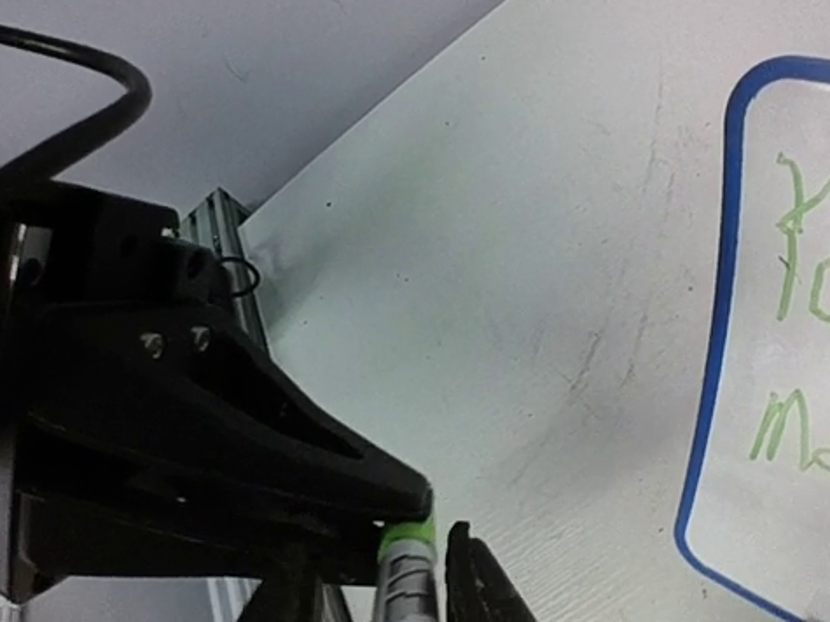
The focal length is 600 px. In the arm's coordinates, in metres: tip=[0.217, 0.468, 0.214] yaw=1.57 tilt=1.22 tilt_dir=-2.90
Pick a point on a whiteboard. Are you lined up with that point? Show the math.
Whiteboard: at (816, 507)
Going straight down, the gripper lands at: (403, 566)
Offset right in the image ≈ 0.084 m
Offset up in the image ≈ 0.014 m
Image right, in the arm's axes = (cos(yaw), sin(yaw)) = (cos(1.57), sin(1.57)) = (0.001, 1.000)
Image up, in the arm's axes = (-sin(yaw), cos(yaw)) = (-1.000, 0.001)
Move = offset right × image right + offset up × image up = 0.084 × (0.001, 1.000) + 0.014 × (-1.000, 0.001) = (-0.014, 0.084) m
Goal = tip + move = (0.217, 0.468) + (-0.014, 0.084) = (0.203, 0.552) m
Length of the move = √((-0.014)² + 0.084²) = 0.085 m
Lined up (within 0.02 m)? 0.085 ≥ 0.02, so no
